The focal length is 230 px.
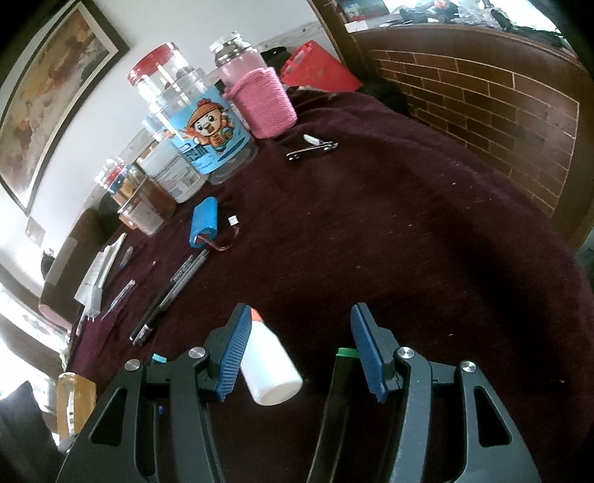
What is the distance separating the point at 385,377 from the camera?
65 mm

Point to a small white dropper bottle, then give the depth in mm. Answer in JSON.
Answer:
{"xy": [269, 371], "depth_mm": 99}

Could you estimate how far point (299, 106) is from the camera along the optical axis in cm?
32.2

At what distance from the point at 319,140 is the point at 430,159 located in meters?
0.131

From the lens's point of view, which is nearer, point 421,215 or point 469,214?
point 469,214

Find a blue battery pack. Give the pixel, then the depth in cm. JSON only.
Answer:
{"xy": [204, 221], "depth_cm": 23.7}

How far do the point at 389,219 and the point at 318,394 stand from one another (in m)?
0.119

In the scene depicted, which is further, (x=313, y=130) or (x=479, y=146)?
(x=479, y=146)

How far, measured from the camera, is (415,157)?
0.152m

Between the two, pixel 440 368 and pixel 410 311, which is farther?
pixel 410 311

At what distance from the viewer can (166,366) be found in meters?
0.070

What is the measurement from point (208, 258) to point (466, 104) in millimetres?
807

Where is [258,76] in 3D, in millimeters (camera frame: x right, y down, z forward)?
(-53, -233, 237)

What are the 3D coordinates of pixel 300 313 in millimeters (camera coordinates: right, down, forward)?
(1, 39, 140)

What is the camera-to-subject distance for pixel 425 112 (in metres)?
0.680

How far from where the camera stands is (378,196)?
0.161 metres

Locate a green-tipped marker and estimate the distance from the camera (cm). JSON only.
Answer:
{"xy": [333, 389], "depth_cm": 9.5}

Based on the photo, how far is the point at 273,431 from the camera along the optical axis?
101mm

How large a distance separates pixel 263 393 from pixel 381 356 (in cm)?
6.0

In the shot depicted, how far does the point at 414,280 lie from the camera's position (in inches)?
4.60
